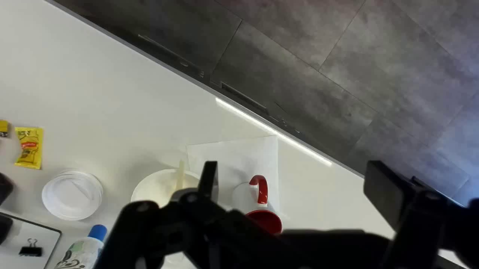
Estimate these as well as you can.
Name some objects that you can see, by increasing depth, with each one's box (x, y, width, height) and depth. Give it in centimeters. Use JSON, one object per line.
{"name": "small yellow box", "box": [0, 120, 9, 17], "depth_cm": 45.1}
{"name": "white bottle", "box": [55, 225, 52, 44], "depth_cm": 46.2}
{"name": "yellow condiment packet", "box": [15, 127, 28, 42], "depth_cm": 47.0}
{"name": "white and red mug", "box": [232, 175, 50, 59], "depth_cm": 49.4}
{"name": "white bowl", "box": [131, 169, 68, 38], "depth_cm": 50.9}
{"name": "white plastic lid", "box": [42, 170, 61, 50], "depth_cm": 50.9}
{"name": "black binder clip", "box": [19, 238, 23, 19], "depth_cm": 54.5}
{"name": "white paper napkin", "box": [187, 136, 93, 75], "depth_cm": 55.2}

